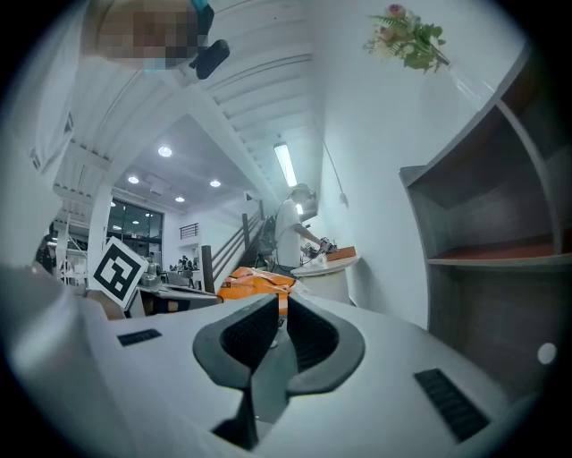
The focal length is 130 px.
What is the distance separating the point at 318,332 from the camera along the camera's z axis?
0.068 m

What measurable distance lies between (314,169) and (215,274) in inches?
132.79

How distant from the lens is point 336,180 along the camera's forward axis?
1508mm

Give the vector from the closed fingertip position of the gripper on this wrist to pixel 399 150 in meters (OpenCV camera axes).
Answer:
(0.467, -0.370, 0.294)

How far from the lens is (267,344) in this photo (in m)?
0.089

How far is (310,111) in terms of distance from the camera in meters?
1.455

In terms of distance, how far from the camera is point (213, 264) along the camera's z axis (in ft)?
10.108

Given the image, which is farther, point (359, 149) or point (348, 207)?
point (348, 207)

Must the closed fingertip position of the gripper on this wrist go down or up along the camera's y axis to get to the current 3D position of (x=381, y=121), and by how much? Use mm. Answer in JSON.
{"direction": "up", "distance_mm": 540}

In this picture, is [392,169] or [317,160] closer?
[392,169]

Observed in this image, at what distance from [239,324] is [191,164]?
10.797 feet

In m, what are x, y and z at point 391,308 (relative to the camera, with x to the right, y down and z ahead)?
(0.692, 0.518, 0.679)

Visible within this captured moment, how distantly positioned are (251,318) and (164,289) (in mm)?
180

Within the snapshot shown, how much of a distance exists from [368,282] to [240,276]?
125.4 cm

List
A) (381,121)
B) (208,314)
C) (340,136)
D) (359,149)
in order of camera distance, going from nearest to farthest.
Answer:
1. (208,314)
2. (381,121)
3. (359,149)
4. (340,136)

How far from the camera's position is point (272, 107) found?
1.356 metres

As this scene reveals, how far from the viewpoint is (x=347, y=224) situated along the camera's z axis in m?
1.492

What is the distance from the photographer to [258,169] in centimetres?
248.5

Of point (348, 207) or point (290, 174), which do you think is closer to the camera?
point (348, 207)

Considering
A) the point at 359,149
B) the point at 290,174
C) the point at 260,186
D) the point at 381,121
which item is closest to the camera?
the point at 381,121

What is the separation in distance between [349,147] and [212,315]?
1.188 metres

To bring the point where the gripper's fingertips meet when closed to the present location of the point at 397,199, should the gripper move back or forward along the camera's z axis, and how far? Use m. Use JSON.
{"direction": "forward", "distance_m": 0.408}

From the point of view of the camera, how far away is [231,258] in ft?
12.535

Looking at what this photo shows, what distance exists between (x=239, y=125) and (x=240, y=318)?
2.172 m

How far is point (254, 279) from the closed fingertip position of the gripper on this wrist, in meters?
0.122

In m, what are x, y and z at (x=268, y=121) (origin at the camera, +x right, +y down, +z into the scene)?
(-0.234, -1.480, 1.551)

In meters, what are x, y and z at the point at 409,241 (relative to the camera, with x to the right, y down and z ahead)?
(0.552, 0.056, 0.475)
